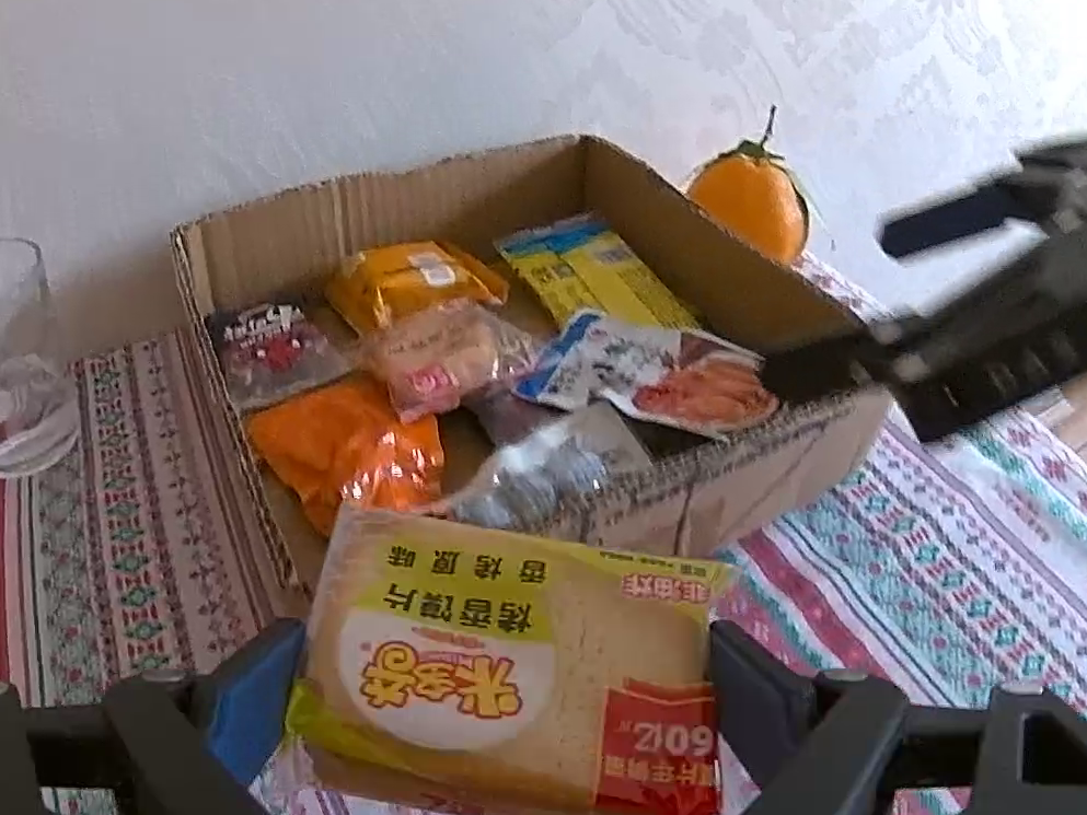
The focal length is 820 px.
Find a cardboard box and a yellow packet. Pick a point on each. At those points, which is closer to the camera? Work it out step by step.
Cardboard box: pixel (276, 246), depth ≈ 40.8 cm
Yellow packet: pixel (519, 675), depth ≈ 13.7 cm
Compare the depths: 13.7 < 40.8
Closer to the camera: yellow packet
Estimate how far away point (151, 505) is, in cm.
34.2
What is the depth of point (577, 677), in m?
0.137
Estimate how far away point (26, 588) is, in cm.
30.2
